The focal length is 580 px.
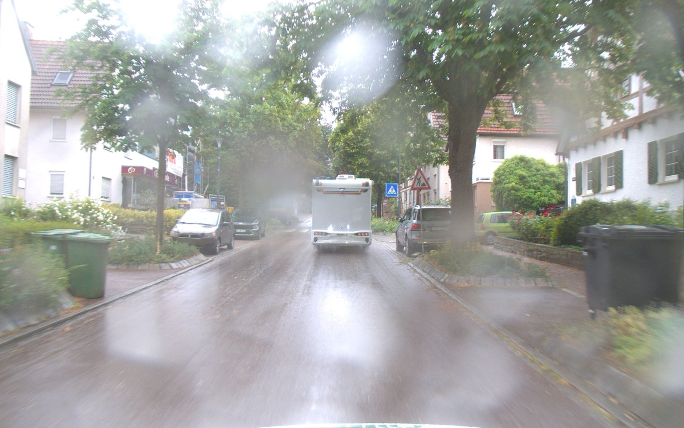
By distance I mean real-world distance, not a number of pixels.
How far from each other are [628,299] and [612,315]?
0.45 m

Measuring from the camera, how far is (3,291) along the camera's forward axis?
7.34 metres

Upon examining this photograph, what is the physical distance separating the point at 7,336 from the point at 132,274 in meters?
6.76

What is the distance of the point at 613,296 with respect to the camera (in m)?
7.58

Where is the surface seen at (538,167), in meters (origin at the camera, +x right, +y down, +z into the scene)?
(9.73, -2.08, 29.40)

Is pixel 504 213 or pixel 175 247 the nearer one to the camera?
pixel 175 247

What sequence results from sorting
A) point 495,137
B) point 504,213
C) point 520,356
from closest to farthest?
point 520,356
point 504,213
point 495,137

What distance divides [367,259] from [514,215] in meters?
7.01

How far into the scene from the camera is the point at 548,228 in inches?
780

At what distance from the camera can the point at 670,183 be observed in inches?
702

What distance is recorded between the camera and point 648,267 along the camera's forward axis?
7.43 metres

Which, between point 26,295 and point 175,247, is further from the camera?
point 175,247

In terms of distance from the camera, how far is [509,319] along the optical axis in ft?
26.9

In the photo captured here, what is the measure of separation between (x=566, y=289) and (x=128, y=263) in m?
10.3

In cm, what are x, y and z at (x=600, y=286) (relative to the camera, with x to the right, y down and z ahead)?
(348, 100, 790)

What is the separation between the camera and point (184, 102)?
17.4 metres

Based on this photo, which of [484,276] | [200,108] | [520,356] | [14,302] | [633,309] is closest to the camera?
[520,356]

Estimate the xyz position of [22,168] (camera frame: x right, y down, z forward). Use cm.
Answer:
(-1319, -161, 2336)

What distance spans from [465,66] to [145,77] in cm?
974

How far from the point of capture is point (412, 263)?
17.5 m

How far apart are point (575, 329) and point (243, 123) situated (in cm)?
2728

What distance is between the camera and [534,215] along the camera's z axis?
2387cm
